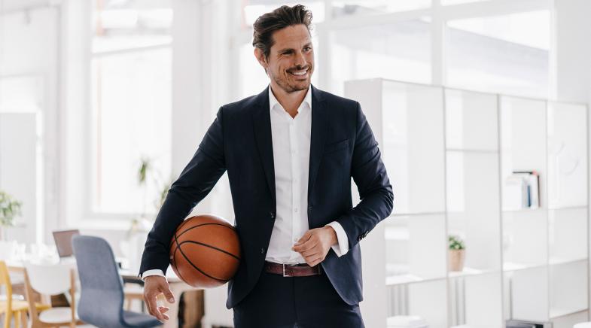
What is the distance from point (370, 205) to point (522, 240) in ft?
8.40

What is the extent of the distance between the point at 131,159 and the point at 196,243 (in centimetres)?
488

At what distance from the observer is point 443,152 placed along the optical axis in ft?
11.9

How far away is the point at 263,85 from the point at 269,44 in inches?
154

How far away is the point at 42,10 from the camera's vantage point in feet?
22.4

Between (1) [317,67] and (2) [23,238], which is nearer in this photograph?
(1) [317,67]

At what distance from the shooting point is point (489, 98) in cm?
391

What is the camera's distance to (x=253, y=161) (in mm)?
1974

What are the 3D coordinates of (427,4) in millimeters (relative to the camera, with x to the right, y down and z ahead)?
(916, -1108, 4984)

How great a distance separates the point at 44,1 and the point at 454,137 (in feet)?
13.7

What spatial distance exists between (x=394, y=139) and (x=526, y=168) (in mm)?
1025

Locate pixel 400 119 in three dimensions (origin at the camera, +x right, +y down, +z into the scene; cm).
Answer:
(74, -31, 502)

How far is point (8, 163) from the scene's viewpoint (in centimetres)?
698

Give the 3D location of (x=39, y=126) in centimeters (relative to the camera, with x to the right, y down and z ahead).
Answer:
(-247, -37, 692)

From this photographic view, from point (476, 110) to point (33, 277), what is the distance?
296 cm

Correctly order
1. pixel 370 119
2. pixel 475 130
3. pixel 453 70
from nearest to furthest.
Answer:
1. pixel 370 119
2. pixel 475 130
3. pixel 453 70

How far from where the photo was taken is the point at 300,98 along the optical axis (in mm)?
2031

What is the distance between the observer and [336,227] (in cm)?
185

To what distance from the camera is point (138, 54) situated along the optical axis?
21.6 feet

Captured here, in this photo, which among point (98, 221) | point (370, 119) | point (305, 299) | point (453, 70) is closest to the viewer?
point (305, 299)

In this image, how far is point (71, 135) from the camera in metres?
6.74

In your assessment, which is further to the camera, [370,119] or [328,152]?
[370,119]

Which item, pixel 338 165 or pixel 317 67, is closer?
pixel 338 165
